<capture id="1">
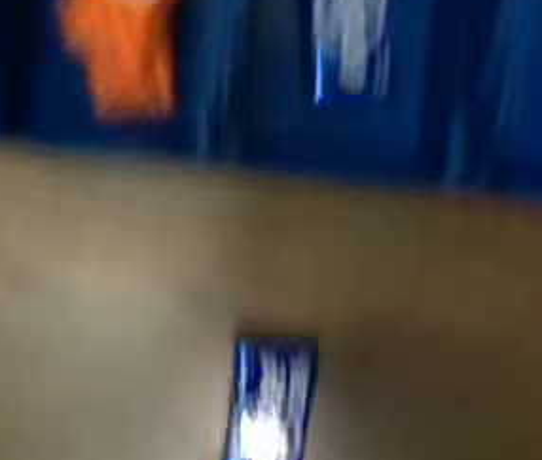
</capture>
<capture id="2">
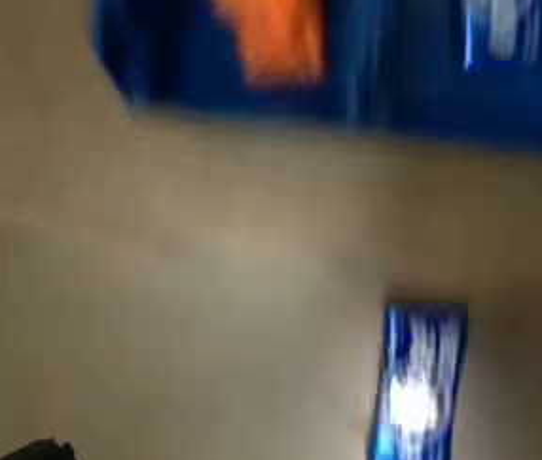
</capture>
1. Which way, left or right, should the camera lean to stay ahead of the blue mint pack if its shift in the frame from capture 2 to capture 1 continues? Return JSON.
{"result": "left"}
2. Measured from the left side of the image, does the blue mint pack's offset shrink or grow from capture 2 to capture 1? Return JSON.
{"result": "shrink"}
